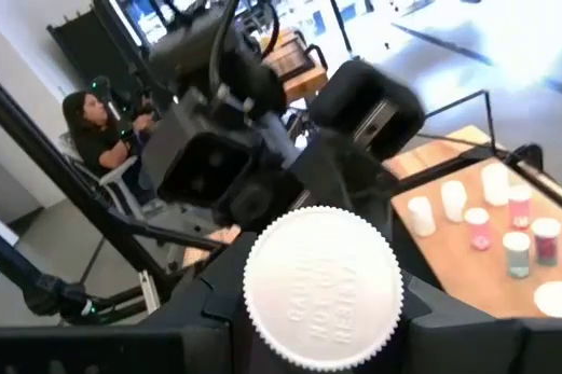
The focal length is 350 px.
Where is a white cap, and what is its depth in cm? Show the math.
Position in the image: (324, 286)
Edges: (244, 288), (402, 288)
Size in the image = 402 - 244 = 158 px
Physical size ~ 2.8 cm
Distance from the camera = focal length * physical size / size in the image = 350 * 2.8 / 158 = 6.2 cm
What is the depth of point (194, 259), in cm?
89.1
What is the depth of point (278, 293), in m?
0.06
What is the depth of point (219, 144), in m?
0.18
